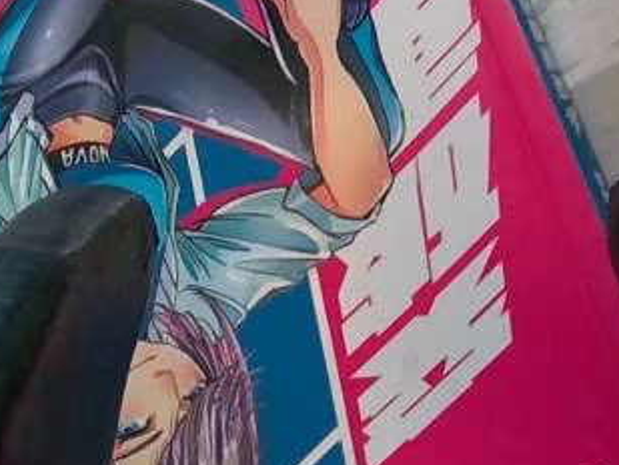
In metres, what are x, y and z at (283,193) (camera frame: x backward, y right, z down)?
(-0.144, -0.005, -0.007)

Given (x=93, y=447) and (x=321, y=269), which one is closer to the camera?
(x=93, y=447)

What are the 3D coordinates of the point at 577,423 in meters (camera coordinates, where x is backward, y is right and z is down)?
(-0.109, 0.037, 0.027)

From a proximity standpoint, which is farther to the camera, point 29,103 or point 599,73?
point 29,103

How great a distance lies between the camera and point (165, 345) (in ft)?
0.488

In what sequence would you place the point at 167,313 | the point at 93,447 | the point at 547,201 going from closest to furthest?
the point at 93,447 → the point at 547,201 → the point at 167,313

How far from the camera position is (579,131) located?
121 millimetres

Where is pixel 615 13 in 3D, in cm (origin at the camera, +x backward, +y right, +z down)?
(-12.8, 5.1, -3.7)

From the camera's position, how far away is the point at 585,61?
12.8 centimetres

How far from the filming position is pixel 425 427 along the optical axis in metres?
0.121

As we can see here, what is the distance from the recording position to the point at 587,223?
0.379 feet

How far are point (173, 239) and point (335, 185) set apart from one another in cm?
3.4

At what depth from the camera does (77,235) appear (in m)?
0.078

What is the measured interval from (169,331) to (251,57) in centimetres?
5.4

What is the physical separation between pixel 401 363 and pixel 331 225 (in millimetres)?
27

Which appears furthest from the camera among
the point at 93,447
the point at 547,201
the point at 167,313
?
the point at 167,313

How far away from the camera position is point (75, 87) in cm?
17.9

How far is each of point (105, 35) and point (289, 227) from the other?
70 mm

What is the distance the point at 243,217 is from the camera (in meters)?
0.147

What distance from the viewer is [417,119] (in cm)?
13.4

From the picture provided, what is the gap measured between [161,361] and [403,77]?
67 millimetres

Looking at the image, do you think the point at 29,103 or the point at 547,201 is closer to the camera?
the point at 547,201

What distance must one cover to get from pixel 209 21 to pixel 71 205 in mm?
87
